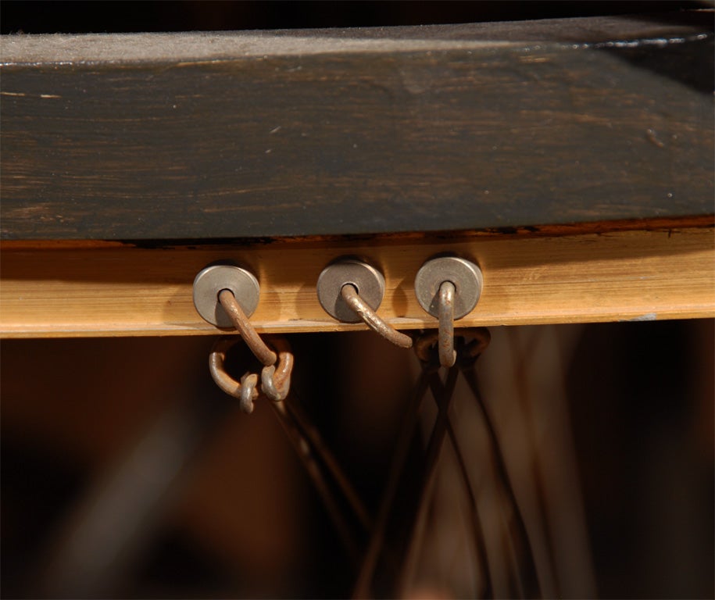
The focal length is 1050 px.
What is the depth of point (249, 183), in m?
0.14
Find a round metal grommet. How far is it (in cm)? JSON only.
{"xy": [457, 277], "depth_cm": 14.4}
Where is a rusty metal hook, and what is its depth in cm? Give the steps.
Location: (446, 324)
Endpoints: (445, 281), (447, 366)
Apparent size = sqrt((447 - 445)^2 + (366 - 281)^2) = 85 px
True size: about 1.1 cm
Distance = focal length * true size / apparent size = 1050 * 1.1 / 85 = 13.6 cm
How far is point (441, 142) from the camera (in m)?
0.13
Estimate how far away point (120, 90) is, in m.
0.14
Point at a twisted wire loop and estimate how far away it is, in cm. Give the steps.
Location: (250, 380)
Endpoints: (209, 368), (290, 379)
Apparent size = sqrt((290 - 209)^2 + (379 - 368)^2) = 82 px
True size: about 1.2 cm
Distance = focal length * true size / apparent size = 1050 * 1.2 / 82 = 15.4 cm
